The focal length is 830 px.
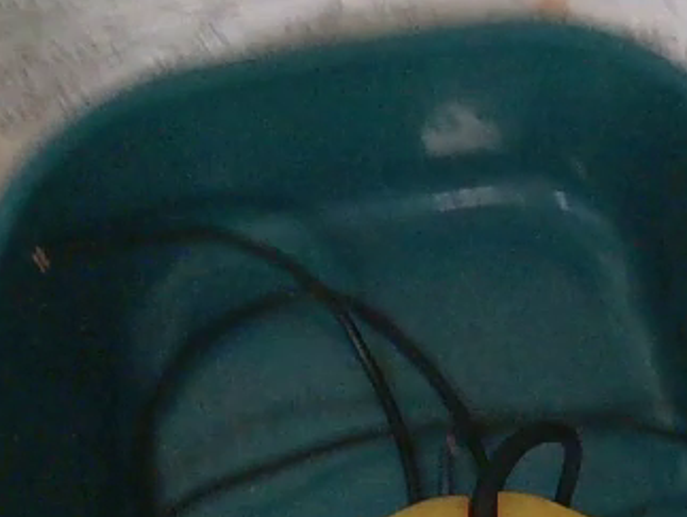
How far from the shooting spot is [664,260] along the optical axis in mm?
207

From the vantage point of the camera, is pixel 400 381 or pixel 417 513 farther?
pixel 400 381

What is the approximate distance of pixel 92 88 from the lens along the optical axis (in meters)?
0.267

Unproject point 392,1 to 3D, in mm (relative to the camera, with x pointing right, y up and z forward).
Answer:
(16, 85, 271)

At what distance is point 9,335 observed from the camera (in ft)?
0.572

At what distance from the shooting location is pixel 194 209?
0.718ft

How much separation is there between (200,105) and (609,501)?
135 millimetres

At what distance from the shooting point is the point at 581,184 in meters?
0.222

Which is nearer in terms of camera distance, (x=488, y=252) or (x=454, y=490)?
(x=454, y=490)

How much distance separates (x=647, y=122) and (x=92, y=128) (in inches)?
4.89

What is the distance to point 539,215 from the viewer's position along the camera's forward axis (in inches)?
9.00

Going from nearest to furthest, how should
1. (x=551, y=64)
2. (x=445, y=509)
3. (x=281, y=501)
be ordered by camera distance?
(x=445, y=509) → (x=551, y=64) → (x=281, y=501)

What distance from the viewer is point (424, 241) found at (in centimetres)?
23.0

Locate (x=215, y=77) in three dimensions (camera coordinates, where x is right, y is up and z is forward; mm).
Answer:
(-27, 40, 186)

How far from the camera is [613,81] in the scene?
0.610 ft

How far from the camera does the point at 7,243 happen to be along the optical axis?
0.177m

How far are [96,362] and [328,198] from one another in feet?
0.231

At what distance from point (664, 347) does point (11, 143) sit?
0.648 ft

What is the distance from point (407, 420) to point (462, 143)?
2.86 inches

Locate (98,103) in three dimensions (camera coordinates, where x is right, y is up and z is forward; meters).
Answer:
(-0.051, 0.033, 0.185)

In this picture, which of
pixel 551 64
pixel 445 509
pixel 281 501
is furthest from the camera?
pixel 281 501

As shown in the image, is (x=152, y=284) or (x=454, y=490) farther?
(x=152, y=284)

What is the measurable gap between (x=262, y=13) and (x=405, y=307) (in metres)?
0.113
